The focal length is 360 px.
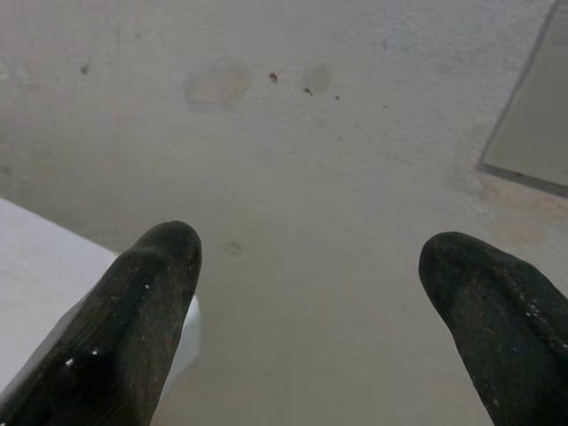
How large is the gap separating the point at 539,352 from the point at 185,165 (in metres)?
0.408

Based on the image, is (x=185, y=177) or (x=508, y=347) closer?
(x=508, y=347)

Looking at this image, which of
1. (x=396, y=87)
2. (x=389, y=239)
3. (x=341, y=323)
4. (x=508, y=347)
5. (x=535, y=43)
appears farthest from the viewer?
(x=341, y=323)

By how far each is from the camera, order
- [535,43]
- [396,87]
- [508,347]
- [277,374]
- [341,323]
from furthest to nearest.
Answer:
1. [277,374]
2. [341,323]
3. [396,87]
4. [535,43]
5. [508,347]

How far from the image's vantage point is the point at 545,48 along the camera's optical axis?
0.244 metres

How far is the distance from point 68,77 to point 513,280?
550 millimetres

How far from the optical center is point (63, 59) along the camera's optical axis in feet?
1.498

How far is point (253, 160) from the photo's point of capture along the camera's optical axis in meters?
0.380

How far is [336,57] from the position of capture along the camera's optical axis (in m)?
0.306

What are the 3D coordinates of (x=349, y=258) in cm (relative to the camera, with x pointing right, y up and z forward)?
(6.1, -4.5, 37.2)

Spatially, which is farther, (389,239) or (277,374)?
(277,374)

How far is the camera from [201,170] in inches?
16.45

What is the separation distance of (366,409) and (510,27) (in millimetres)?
416

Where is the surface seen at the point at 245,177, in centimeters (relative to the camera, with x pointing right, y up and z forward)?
(-4.9, 4.0, 39.3)

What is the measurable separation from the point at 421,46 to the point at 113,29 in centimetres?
33.9

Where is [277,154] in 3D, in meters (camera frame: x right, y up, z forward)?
(-0.013, 0.061, 0.366)

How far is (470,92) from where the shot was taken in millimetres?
272

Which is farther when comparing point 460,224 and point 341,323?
point 341,323

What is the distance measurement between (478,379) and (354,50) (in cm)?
27.9

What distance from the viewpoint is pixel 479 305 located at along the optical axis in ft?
0.254

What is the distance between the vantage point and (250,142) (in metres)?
0.374

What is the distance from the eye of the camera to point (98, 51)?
42.6 centimetres

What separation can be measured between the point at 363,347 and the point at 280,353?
0.388ft
